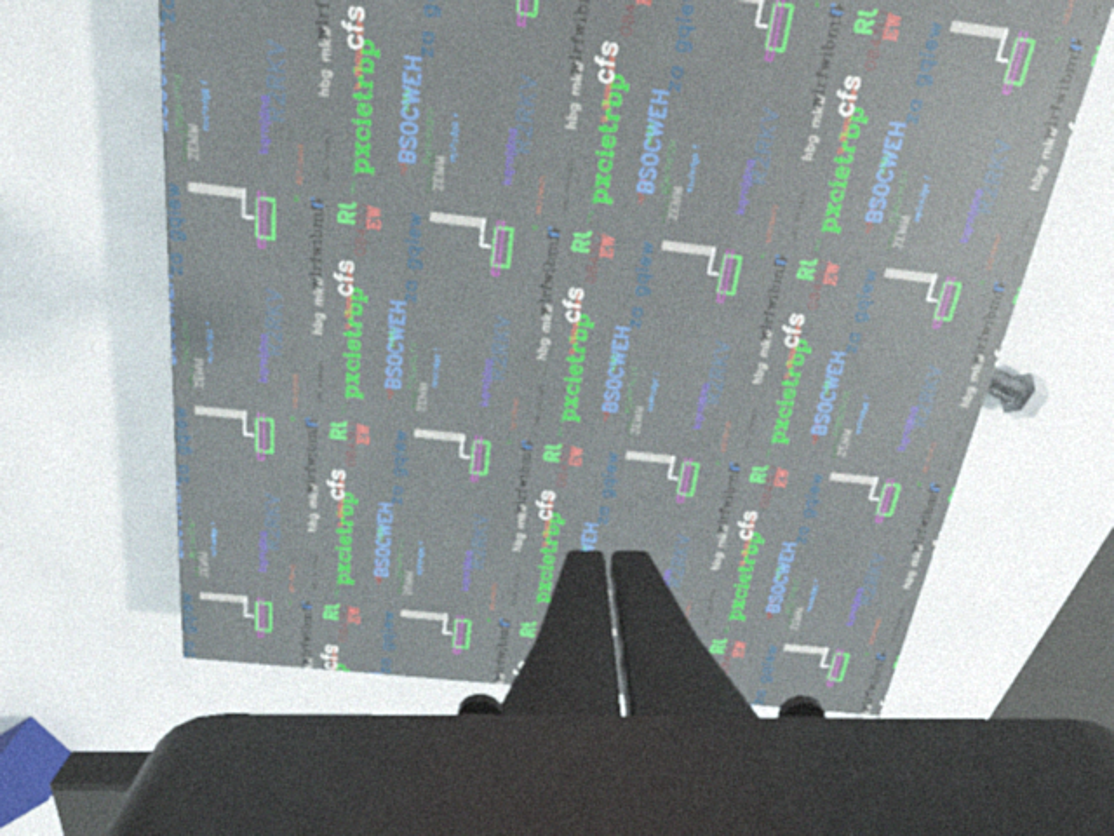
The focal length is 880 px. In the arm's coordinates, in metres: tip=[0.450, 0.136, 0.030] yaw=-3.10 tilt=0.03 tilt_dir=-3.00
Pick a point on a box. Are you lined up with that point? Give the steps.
Box: pixel (592, 314)
Where the gripper would land: (578, 379)
Offset right in the picture ≈ 0.004 m
Offset up in the picture ≈ 0.019 m
Picture right, in the arm's axes = (cos(yaw), sin(yaw)) = (cos(-3.10), sin(-3.10)) = (-0.999, -0.042)
Picture up, in the arm's axes = (-sin(yaw), cos(yaw)) = (0.042, -0.999)
Move = offset right * picture right + offset up * picture up = 0.004 * (-0.999, -0.042) + 0.019 * (0.042, -0.999) = (-0.003, -0.019) m
Target = tip + move = (0.450, 0.136) + (-0.003, -0.019) = (0.447, 0.117) m
Distance to move = sqrt((-0.003)^2 + (-0.019)^2) = 0.019 m
Lined up (within 0.02 m)? 0.019 < 0.02, so yes
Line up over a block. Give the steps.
Block: pixel (26, 768)
Where the gripper would land: (578, 379)
Offset right in the picture ≈ -0.178 m
Offset up in the picture ≈ -0.140 m
Picture right, in the arm's axes = (cos(yaw), sin(yaw)) = (cos(-3.10), sin(-3.10)) = (-0.999, -0.042)
Picture up, in the arm's axes = (-sin(yaw), cos(yaw)) = (0.042, -0.999)
Move = offset right * picture right + offset up * picture up = -0.178 * (-0.999, -0.042) + (-0.140) * (0.042, -0.999) = (0.172, 0.147) m
Target = tip + move = (0.450, 0.136) + (0.172, 0.147) = (0.622, 0.283) m
Distance to move = sqrt(0.172^2 + 0.147^2) = 0.226 m
Already lined up (within 0.02 m)? 0.226 >= 0.02, so no
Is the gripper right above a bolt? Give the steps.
Bolt: pixel (1019, 392)
Where the gripper would land: (578, 379)
Offset right in the picture ≈ 0.131 m
Offset up in the picture ≈ -0.008 m
Picture right, in the arm's axes = (cos(yaw), sin(yaw)) = (cos(-3.10), sin(-3.10)) = (-0.999, -0.042)
Picture up, in the arm's axes = (-sin(yaw), cos(yaw)) = (0.042, -0.999)
Move = offset right * picture right + offset up * picture up = 0.131 * (-0.999, -0.042) + (-0.008) * (0.042, -0.999) = (-0.131, 0.002) m
Target = tip + move = (0.450, 0.136) + (-0.131, 0.002) = (0.319, 0.138) m
Distance to move = sqrt((-0.131)^2 + 0.002^2) = 0.131 m
Lined up (within 0.02 m)? 0.131 >= 0.02, so no
